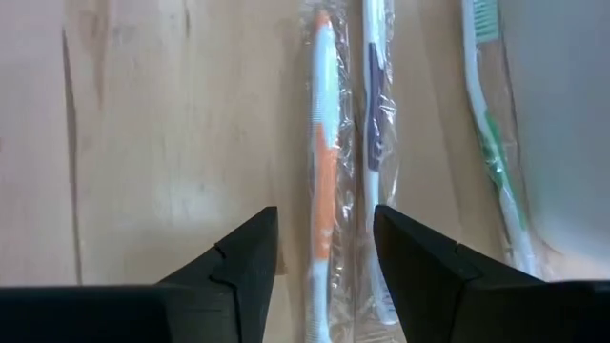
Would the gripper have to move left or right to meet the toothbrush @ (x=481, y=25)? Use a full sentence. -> Relative to the end effector, the toothbrush @ (x=481, y=25) falls on the right.
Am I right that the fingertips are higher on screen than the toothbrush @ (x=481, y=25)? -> No.
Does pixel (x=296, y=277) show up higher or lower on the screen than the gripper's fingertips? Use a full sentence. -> Pixel (x=296, y=277) is lower in the image.
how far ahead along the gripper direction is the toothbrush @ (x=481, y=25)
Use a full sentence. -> Along the tool axis, the toothbrush @ (x=481, y=25) sits beyond the tool tip by 7.8 cm.
